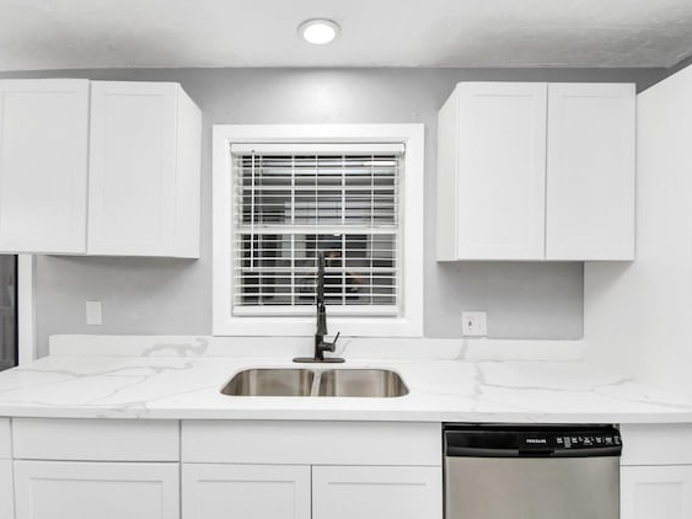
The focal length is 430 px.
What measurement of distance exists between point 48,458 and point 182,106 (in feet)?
4.72

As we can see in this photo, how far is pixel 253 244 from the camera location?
223cm

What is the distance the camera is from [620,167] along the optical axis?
1803 millimetres

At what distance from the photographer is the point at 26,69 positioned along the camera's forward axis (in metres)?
2.10

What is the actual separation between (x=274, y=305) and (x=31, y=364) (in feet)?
3.74

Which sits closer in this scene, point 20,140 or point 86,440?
point 86,440

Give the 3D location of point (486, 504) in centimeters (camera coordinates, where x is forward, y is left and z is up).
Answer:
(145, -46, -81)

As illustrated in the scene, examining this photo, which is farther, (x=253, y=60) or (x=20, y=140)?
(x=253, y=60)

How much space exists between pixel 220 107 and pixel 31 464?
5.48ft

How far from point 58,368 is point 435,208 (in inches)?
74.5

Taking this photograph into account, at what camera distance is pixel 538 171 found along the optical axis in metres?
1.81

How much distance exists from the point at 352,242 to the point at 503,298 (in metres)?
0.80

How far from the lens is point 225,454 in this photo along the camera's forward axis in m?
1.45

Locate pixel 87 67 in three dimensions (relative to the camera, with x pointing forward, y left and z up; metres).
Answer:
(2.10, 1.28, 0.96)

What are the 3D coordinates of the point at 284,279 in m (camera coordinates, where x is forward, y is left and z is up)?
(2.23, 0.32, -0.11)

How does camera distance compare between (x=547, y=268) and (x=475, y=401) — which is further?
(x=547, y=268)

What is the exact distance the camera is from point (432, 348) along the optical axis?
2.13 metres

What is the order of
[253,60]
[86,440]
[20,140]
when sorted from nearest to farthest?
[86,440] < [20,140] < [253,60]

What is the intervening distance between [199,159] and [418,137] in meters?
1.08

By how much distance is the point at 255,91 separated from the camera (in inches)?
84.0

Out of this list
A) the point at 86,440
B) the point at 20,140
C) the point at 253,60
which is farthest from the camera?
the point at 253,60

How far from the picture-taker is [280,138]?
2.12 metres

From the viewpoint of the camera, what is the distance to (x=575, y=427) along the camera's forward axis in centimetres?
147
